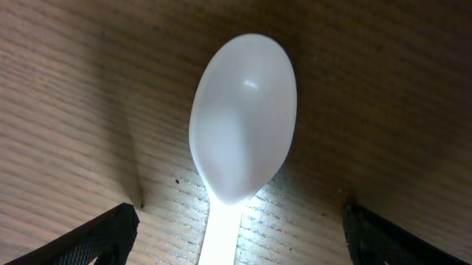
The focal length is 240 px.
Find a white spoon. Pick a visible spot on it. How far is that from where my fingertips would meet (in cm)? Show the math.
Where the fingertips would meet: at (235, 217), depth ≈ 9.5 cm
White spoon: at (243, 115), depth ≈ 7.3 cm
Forward = object depth - fingertip depth = 7.3 - 9.5 = -2.2 cm
Right of the fingertips ≈ 0.3 cm
Down from the fingertips ≈ -3.9 cm
Straight-line distance = √(forward² + right² + down²) = √((-2.2)² + 0.3² + (-3.9)²) = 4.5 cm
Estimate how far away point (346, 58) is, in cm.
7.3
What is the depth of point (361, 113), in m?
0.079
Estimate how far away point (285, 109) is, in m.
0.072
